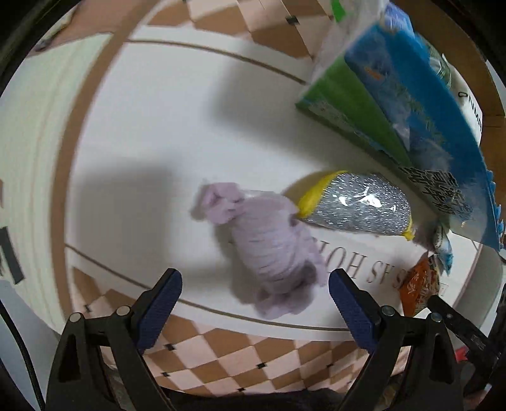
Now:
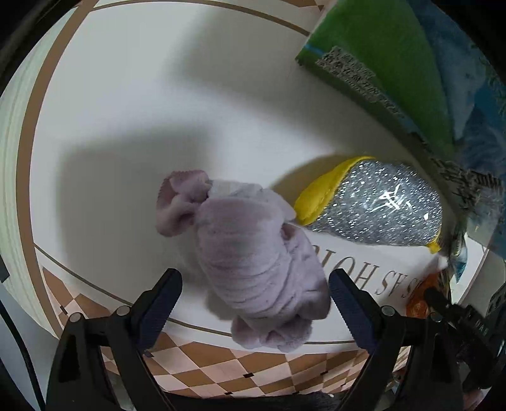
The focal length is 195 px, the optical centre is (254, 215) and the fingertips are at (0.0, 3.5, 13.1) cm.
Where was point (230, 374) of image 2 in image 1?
[244, 365]
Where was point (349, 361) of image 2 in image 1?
[353, 353]
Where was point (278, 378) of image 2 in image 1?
[288, 370]
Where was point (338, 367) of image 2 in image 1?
[343, 360]
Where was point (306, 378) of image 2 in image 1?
[314, 370]
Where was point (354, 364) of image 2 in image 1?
[358, 357]
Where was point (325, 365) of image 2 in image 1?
[331, 356]
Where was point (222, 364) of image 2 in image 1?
[238, 353]
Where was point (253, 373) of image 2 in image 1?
[266, 362]
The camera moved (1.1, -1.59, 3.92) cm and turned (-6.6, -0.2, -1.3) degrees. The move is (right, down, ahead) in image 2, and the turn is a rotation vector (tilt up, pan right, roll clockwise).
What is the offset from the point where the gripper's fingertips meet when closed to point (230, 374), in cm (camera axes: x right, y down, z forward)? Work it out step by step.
In image 1: (244, 365)
Lens distortion: too large to triangulate
Estimated depth ≈ 14.5 cm
Right of the camera ≈ -2.4 cm
Down from the camera ≈ 16.0 cm
From the fingertips = (right, down, depth) − fingertips = (-2.4, 16.0, 14.5) − (0.0, 3.5, 13.1) = (-2.4, 12.5, 1.4) cm
Is that point where the fingertips would close? no
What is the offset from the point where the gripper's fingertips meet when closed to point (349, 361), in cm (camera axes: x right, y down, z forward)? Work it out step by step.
In image 1: (353, 353)
Lens distortion: too large to triangulate
Estimated depth ≈ 17.1 cm
Right of the camera ≈ 12.1 cm
Down from the camera ≈ 18.6 cm
From the fingertips = (right, down, depth) − fingertips = (12.1, 18.6, 17.1) − (0.0, 3.5, 13.1) = (12.1, 15.1, 4.0) cm
Is that point where the fingertips would close? no
